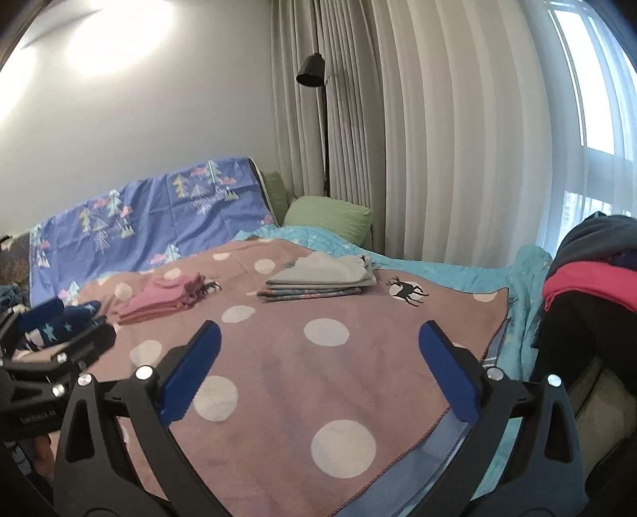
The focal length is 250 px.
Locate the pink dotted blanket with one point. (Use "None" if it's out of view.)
column 319, row 378
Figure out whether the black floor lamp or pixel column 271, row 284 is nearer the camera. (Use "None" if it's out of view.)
pixel column 271, row 284
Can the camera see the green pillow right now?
yes
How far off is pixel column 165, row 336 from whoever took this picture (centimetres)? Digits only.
37.3
